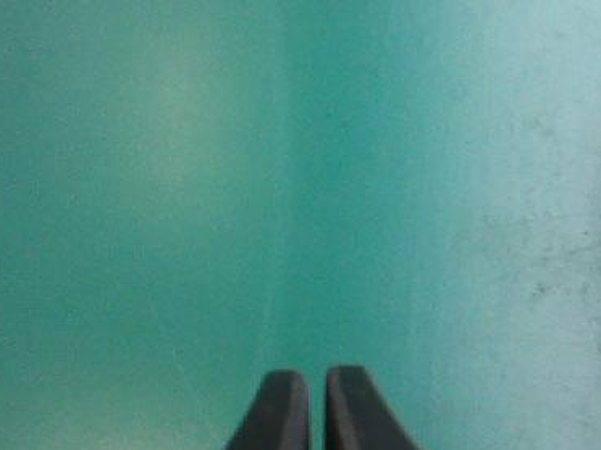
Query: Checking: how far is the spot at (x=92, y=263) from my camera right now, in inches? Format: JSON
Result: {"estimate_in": 13.4}
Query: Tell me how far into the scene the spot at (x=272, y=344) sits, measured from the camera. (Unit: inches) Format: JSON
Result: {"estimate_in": 13.1}
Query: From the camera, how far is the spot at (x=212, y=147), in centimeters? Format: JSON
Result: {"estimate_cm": 35.9}
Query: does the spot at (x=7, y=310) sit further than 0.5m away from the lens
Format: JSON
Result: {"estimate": false}
